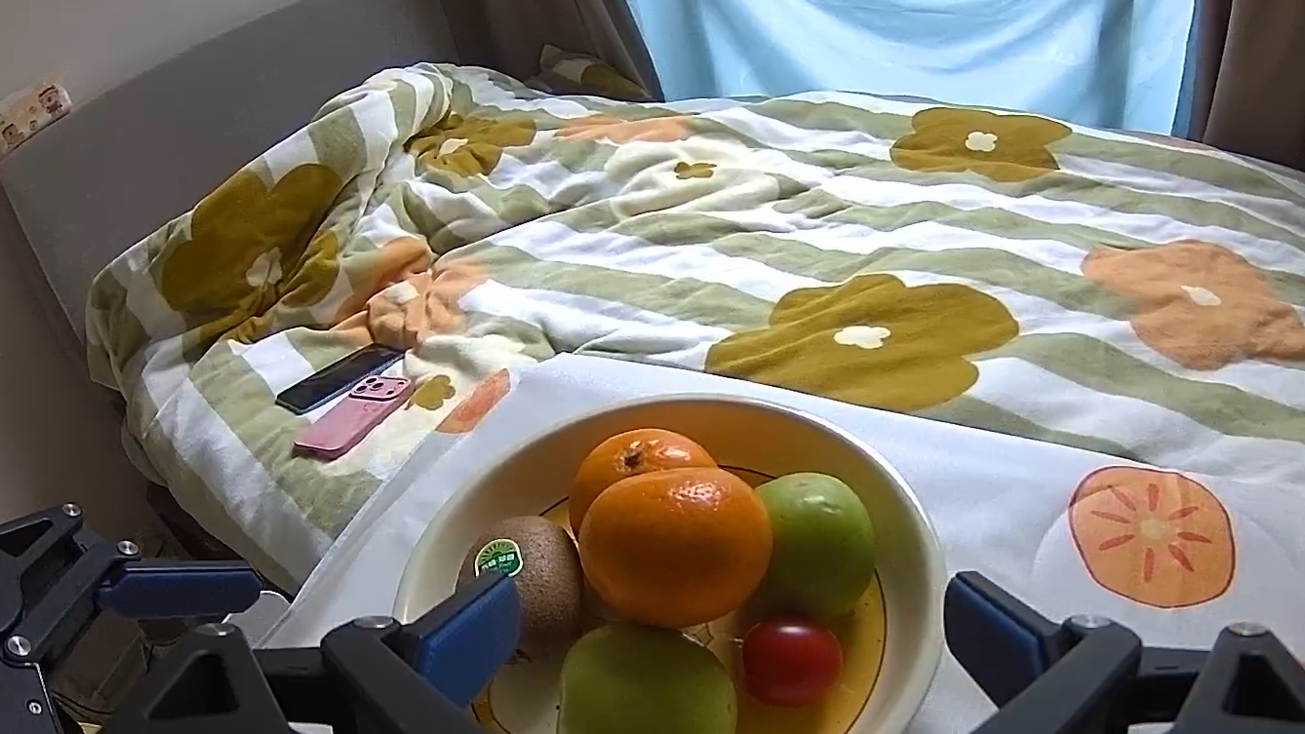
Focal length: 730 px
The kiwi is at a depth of 24 centimeters.
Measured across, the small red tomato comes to 3 centimeters.
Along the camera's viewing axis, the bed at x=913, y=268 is 79 centimeters out.
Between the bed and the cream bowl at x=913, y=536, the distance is 59 centimeters.
